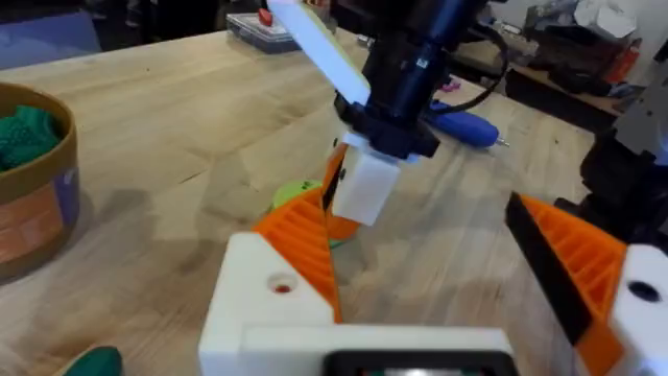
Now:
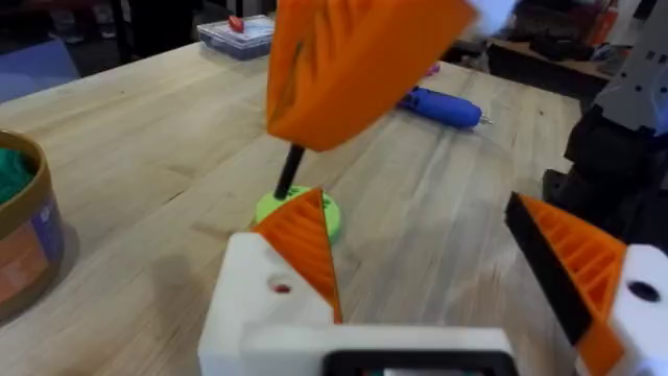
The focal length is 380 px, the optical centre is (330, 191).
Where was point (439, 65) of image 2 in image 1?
[460, 82]
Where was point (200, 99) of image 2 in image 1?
[223, 86]
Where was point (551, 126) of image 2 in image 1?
[565, 156]
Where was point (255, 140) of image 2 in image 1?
[274, 132]
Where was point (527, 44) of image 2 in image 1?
[546, 73]
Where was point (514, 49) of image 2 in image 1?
[532, 77]
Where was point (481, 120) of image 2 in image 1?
[497, 141]
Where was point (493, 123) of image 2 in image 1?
[508, 146]
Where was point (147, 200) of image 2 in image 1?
[163, 177]
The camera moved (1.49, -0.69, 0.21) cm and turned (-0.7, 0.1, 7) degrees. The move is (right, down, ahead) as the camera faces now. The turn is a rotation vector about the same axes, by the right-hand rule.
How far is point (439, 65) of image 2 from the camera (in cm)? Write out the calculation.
In image 1: (460, 82)
Lens distortion: small
Corrected for the turn = (460, 82) rotated by (0.7, -0.1, -7) degrees = (445, 62)
Disparity in x = 445 - 439 = 6 px, too small to triangulate
Depth ≈ 89.6 cm
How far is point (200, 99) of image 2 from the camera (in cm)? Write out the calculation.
In image 1: (223, 86)
Lens distortion: small
Corrected for the turn = (223, 86) rotated by (0.7, -0.1, -7) degrees = (210, 95)
Disparity in x = 210 - 200 = 10 px
Pixels from centre = 210 - 330 = -120 px
Depth = (focal length × move right - pixels from centre × move ahead) / disparity = (380 × 1.49 - (-120) × 0.21) / 10 = (566.2 - (-25.2)) / 10 = 591.4 / 10 = 59.1 cm
